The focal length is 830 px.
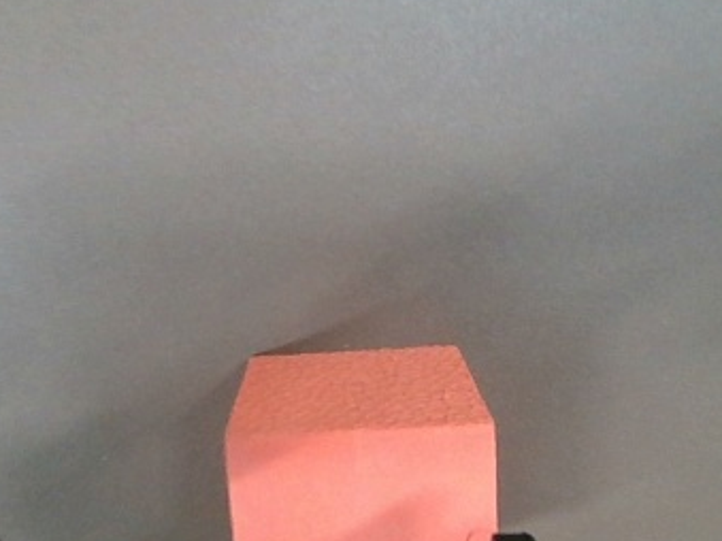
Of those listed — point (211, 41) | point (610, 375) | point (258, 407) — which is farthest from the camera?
point (610, 375)

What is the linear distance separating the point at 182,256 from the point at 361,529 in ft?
0.30

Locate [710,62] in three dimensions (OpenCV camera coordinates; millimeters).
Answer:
(91, -54, 219)

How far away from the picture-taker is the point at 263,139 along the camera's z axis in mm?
220

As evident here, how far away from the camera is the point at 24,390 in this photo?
0.774 ft

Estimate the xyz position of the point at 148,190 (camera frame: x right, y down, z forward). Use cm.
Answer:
(-5.9, -2.2, 22.3)

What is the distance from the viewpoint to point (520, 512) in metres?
0.25

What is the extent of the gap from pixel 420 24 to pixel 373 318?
8.1 cm

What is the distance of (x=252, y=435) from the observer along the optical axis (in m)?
0.18

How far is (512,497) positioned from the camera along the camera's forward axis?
24.8 cm

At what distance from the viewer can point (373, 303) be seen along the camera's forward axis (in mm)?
232

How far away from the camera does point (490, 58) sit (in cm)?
21.7

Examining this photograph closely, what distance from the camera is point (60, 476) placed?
0.24 meters

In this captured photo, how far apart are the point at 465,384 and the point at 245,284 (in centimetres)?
6.8

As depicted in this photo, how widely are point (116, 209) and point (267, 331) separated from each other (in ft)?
0.18

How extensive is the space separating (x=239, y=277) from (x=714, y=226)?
0.429 feet

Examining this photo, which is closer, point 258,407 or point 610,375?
point 258,407

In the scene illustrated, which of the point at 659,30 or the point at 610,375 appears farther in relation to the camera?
the point at 610,375

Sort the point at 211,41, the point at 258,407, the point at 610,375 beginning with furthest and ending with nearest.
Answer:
1. the point at 610,375
2. the point at 211,41
3. the point at 258,407

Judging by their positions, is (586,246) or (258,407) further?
(586,246)

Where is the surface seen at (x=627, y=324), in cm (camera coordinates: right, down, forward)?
(7.4, 1.5, 23.6)

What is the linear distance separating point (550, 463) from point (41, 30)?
18.7 centimetres

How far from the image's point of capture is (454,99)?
219mm
